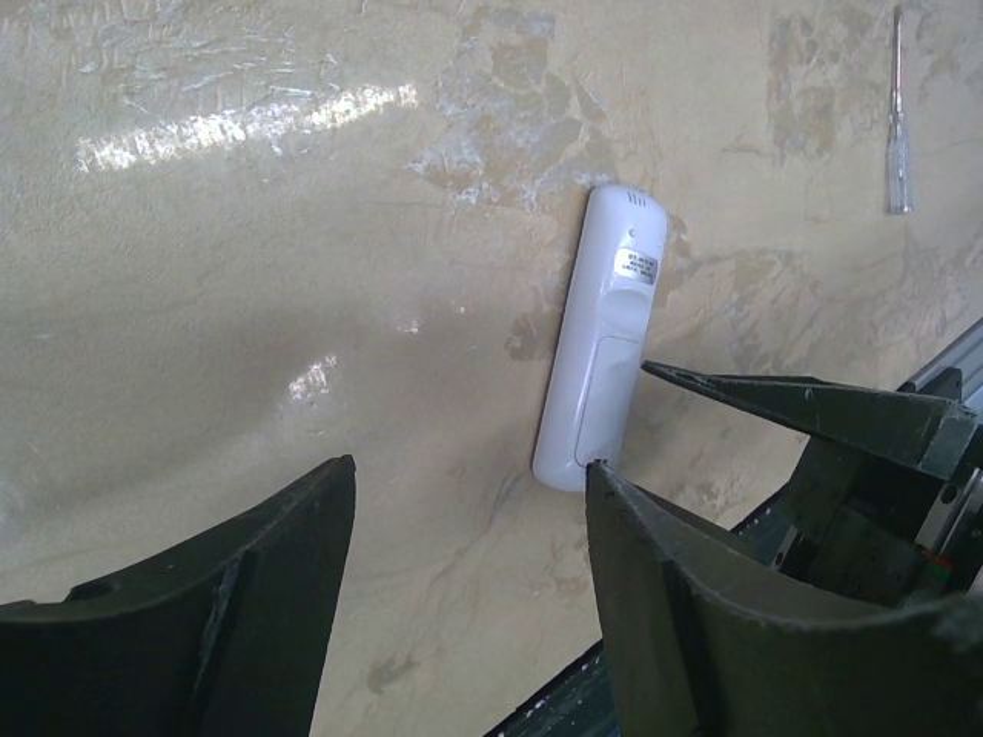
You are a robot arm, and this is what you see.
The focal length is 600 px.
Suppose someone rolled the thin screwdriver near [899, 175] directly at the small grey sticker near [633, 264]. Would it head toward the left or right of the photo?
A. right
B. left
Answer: B
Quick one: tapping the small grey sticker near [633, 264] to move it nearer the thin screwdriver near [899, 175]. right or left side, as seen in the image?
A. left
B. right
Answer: A
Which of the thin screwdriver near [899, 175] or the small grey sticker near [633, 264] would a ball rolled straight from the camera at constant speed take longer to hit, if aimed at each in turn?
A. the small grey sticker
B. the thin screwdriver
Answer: B
